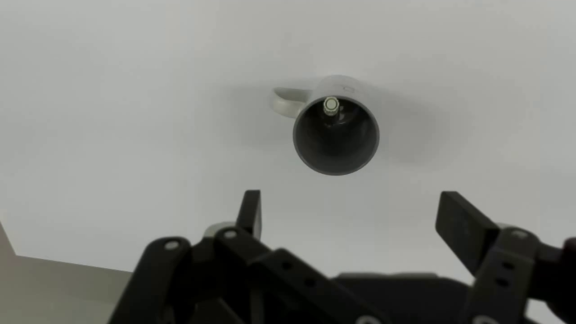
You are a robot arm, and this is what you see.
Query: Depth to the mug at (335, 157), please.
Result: Around 0.368m
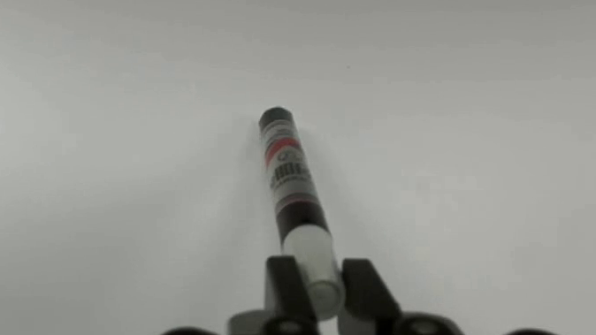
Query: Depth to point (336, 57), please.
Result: Around 0.307m
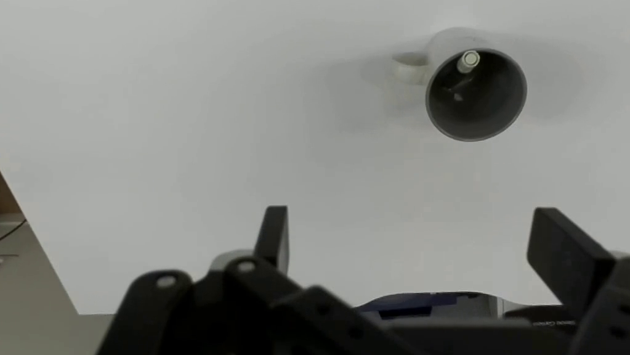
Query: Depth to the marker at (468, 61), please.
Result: Around 0.360m
